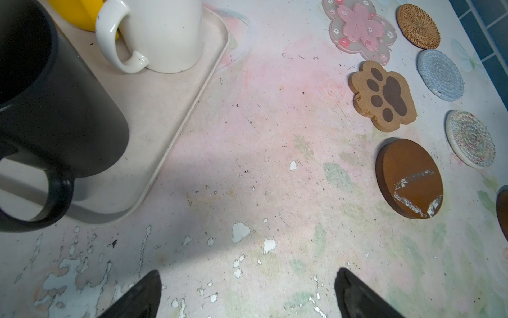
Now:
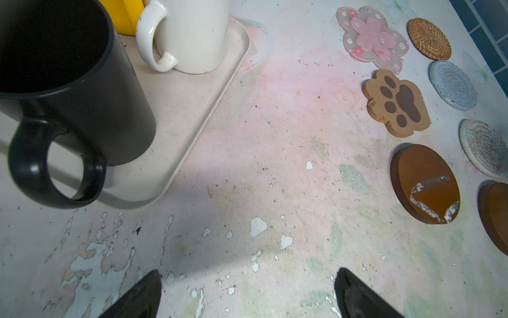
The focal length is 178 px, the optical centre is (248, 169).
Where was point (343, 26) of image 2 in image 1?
[329, 14]
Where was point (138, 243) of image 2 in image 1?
[114, 256]
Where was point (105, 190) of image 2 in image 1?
[76, 203]
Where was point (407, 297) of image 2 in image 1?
[389, 292]
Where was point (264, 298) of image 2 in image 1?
[248, 303]
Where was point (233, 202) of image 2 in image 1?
[214, 208]
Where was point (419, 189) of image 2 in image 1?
[403, 185]
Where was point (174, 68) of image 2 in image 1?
[146, 68]
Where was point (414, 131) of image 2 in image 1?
[400, 125]
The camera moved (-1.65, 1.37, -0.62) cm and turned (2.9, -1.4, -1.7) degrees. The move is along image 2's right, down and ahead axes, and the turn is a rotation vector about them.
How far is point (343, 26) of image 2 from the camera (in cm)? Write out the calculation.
Same point in image 1: (329, 14)
Lens distortion: small, but non-square pixels can throw off triangulation
Depth by eye ≈ 32.0 cm
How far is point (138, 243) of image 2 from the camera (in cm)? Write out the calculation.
Same point in image 1: (114, 256)
Lens distortion: small, but non-square pixels can throw off triangulation
Depth by eye ≈ 16.4 cm
